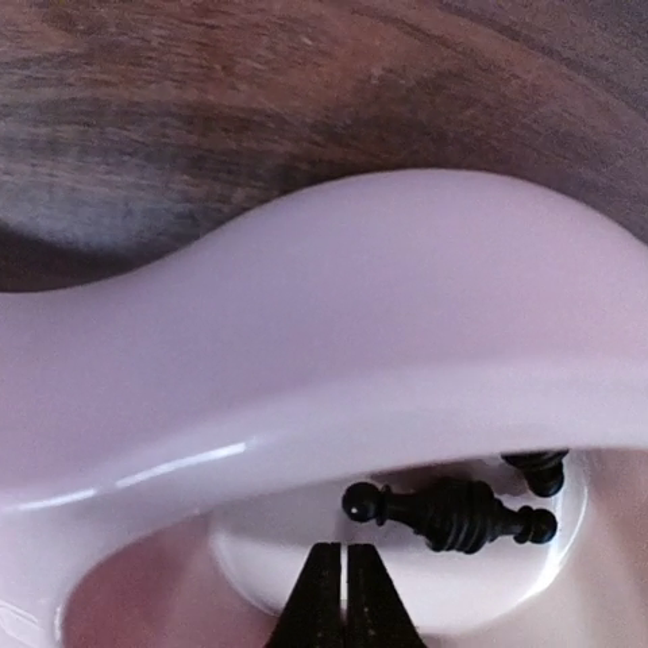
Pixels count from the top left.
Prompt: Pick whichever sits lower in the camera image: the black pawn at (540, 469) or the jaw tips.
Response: The jaw tips

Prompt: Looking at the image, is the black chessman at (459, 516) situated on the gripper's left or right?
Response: Right

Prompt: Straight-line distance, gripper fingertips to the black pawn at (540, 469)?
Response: 47 millimeters

